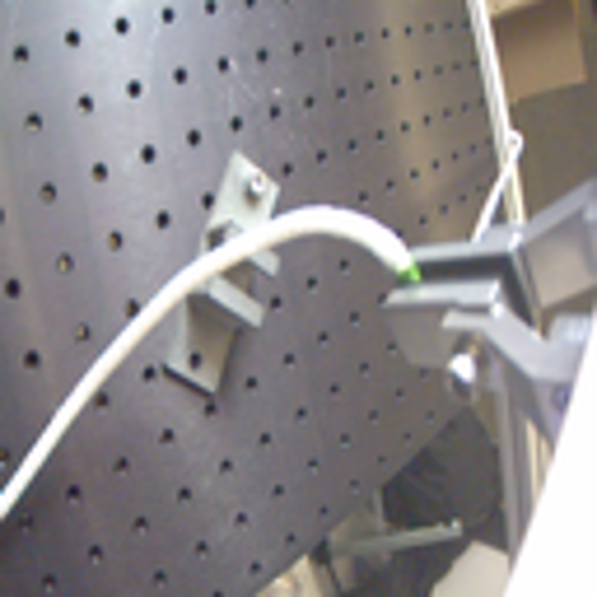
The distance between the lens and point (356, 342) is 29.0cm.
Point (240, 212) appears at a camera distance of 24.1cm.
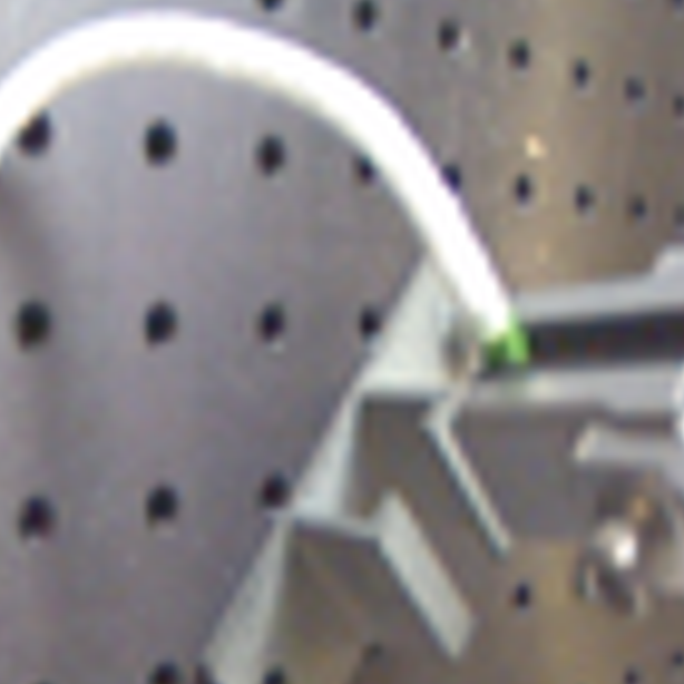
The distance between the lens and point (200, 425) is 18.3cm.
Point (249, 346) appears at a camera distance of 19.0cm.
